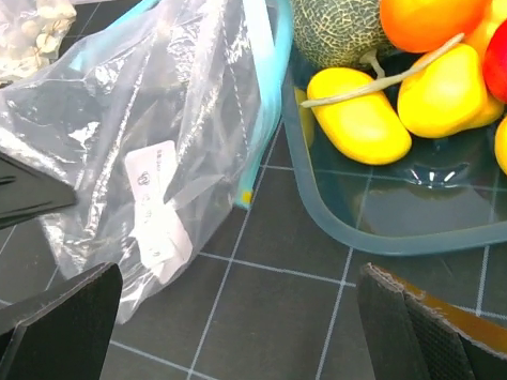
**Question:** If you had to move the tray near <446, 198> by hand to line it up with the gripper, which sideways direction in the image would you move it?
a) left b) right
**Answer:** a

**Question:** vertically in the picture, does the orange ball go down or up to reach the tray near <446, 198>?
a) down b) up
**Answer:** a

**Question:** To back the gripper away from the orange ball along the image's horizontal axis, should it move left or right?
a) left b) right
**Answer:** a

